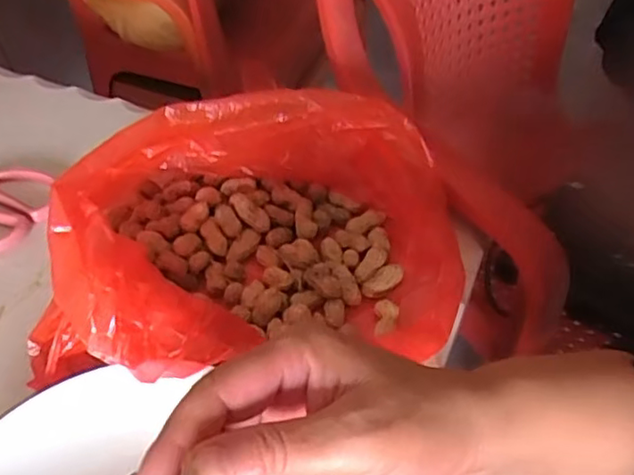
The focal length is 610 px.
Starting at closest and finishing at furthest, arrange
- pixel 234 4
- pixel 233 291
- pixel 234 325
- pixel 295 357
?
pixel 295 357 < pixel 234 325 < pixel 233 291 < pixel 234 4

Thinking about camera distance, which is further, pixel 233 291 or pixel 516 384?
pixel 233 291

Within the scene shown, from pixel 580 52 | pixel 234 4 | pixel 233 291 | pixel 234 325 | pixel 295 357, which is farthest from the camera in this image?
pixel 234 4

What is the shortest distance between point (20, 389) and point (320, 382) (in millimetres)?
232

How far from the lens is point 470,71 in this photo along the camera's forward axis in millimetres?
695

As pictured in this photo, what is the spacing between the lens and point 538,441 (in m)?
0.240

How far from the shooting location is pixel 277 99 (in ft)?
1.266

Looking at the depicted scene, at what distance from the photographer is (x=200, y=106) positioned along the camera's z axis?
1.217ft

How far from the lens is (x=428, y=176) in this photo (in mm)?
419

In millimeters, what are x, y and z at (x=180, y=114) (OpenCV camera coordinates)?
(-81, -74, 368)

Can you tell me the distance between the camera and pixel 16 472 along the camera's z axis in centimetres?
31.6

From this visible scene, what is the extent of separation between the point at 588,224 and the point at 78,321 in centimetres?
53.9

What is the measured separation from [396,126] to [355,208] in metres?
0.065

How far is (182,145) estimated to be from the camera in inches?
14.74

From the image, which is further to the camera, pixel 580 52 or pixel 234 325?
pixel 580 52

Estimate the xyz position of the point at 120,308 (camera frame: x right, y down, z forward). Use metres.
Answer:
(-0.097, 0.035, 0.306)

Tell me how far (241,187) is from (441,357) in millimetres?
184

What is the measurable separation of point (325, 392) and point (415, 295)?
0.614 feet

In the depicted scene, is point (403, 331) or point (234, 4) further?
point (234, 4)

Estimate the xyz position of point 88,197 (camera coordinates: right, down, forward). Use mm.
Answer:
(-125, -22, 339)

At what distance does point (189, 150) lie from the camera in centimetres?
37.9

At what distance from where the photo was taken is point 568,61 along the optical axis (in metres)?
0.718

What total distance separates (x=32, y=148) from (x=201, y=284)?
222 mm
